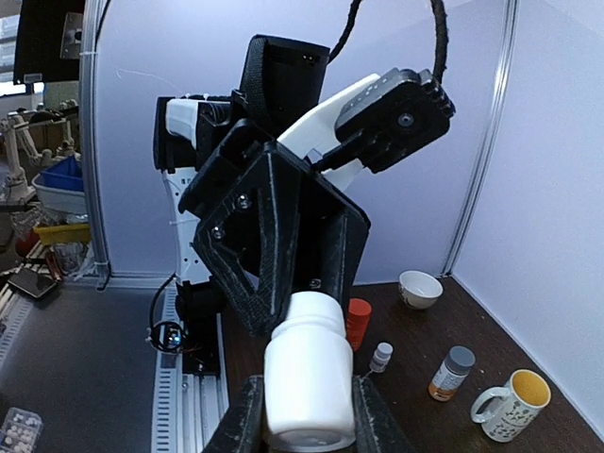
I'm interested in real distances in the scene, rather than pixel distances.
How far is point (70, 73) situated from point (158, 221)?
0.44 metres

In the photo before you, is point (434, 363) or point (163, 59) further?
point (434, 363)

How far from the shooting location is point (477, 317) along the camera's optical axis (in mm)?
758

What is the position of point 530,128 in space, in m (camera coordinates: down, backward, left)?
(-0.251, -0.677, -0.591)

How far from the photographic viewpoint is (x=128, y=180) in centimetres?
62.0

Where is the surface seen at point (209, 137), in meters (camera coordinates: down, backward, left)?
(-0.074, -0.260, 0.083)

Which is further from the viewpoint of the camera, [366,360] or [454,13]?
[454,13]

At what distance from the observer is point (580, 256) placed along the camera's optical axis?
543 millimetres

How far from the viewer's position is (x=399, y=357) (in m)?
0.62

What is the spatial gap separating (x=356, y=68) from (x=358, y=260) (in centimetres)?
62.1

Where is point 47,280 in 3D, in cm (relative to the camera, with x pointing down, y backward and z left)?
(13.9, -59.8, 63.4)

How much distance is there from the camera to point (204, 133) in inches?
10.66

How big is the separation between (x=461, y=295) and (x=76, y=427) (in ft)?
3.17

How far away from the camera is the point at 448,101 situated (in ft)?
0.41

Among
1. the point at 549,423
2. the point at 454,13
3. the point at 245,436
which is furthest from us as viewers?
the point at 454,13

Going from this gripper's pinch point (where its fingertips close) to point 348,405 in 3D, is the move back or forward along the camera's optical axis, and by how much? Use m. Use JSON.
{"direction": "back", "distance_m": 0.017}

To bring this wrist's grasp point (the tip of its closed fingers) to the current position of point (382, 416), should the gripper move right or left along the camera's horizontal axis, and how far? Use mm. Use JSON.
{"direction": "right", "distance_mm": 17}

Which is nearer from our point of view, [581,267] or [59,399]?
[59,399]

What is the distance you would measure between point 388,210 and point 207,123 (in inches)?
25.66

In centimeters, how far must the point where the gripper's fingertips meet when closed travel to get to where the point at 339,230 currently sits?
8.5

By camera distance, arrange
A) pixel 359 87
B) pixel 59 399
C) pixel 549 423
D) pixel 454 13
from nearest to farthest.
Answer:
pixel 359 87 < pixel 59 399 < pixel 549 423 < pixel 454 13

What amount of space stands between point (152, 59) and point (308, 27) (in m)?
0.33

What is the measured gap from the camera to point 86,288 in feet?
2.08

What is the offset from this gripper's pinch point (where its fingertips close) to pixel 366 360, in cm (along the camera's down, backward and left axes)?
(22.0, -50.5, -11.9)

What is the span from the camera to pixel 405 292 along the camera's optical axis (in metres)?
0.75

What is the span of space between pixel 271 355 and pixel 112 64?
0.67 m

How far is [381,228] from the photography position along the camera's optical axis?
0.86 meters
